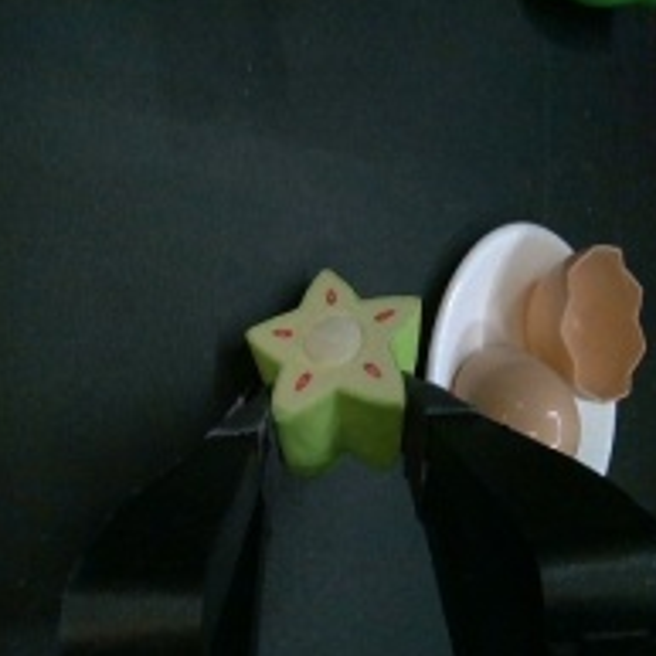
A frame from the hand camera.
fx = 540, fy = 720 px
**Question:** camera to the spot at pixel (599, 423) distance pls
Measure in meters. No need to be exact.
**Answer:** 0.22 m

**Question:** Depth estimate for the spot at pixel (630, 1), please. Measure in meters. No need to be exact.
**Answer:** 0.21 m

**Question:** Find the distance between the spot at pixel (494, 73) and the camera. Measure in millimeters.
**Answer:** 205 mm

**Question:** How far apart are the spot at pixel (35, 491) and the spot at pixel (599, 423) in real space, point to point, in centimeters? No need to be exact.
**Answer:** 20 cm

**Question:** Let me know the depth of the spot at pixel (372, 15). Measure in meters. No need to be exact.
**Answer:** 0.18 m

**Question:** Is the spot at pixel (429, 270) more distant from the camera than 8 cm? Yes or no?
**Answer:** yes

